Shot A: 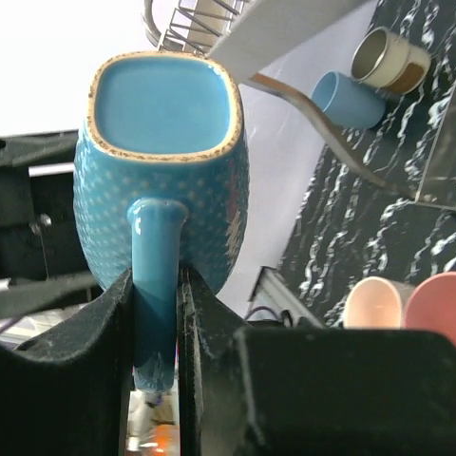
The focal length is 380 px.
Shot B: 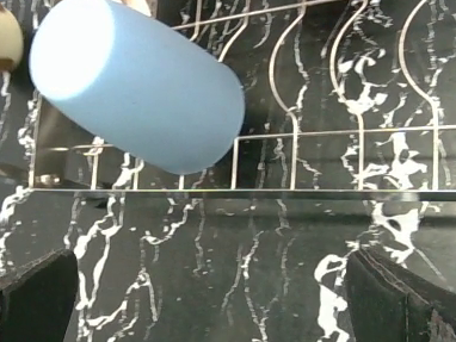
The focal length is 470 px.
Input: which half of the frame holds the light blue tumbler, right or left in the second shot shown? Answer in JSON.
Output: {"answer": "left"}
